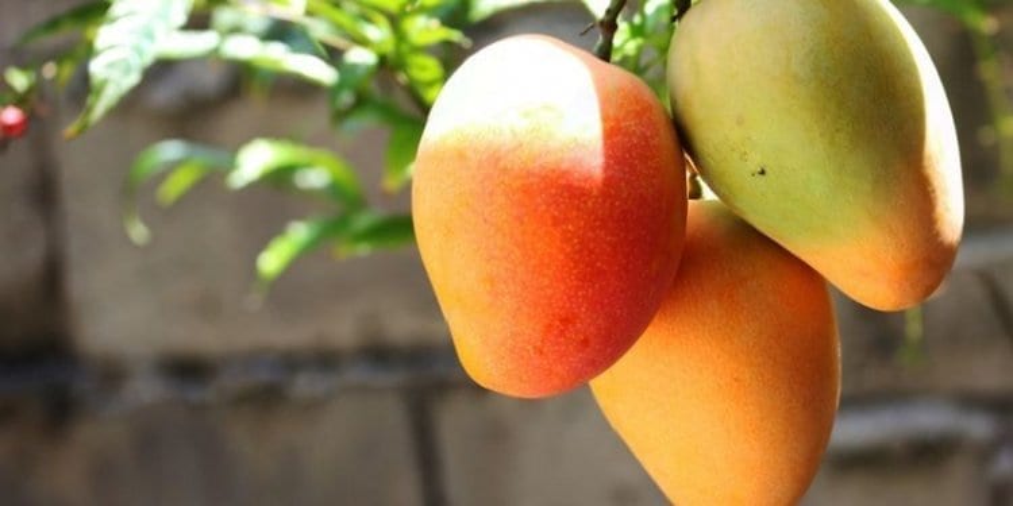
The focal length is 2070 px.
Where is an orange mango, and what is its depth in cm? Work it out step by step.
Pixel: (547, 213)
Edge pixels: (544, 394), (547, 38)
Span in the image = sqrt((547 - 544)**2 + (394 - 38)**2) = 356 px
Actual span ~ 9.6 cm
Distance from the camera = focal length * actual span / span in the image = 2070 * 9.6 / 356 = 55.8 cm
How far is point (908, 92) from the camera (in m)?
0.57
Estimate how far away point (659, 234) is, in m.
0.56
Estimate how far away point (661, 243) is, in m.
0.56
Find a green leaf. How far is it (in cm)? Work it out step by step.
Pixel: (249, 54)
Edge pixels: (164, 39), (336, 70)
Span in the image = sqrt((336 - 164)**2 + (70 - 39)**2) = 175 px
Actual span ~ 6.4 cm
Distance from the camera = focal length * actual span / span in the image = 2070 * 6.4 / 175 = 75.7 cm
